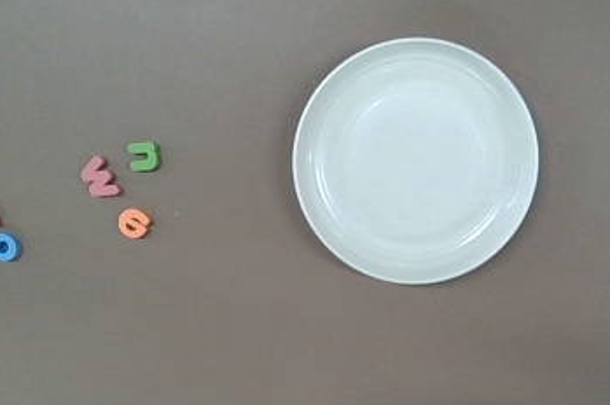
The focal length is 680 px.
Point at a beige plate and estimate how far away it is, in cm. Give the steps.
Location: (416, 159)
Edges: (415, 37), (415, 285)
Span in the image = 285 - 37 = 248 px
Actual span ≈ 20.2 cm
Distance from the camera = focal length · actual span / span in the image = 680 · 20.2 / 248 = 55.4 cm
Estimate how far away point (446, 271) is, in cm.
57.3
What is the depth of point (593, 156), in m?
0.56
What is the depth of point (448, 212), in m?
0.57
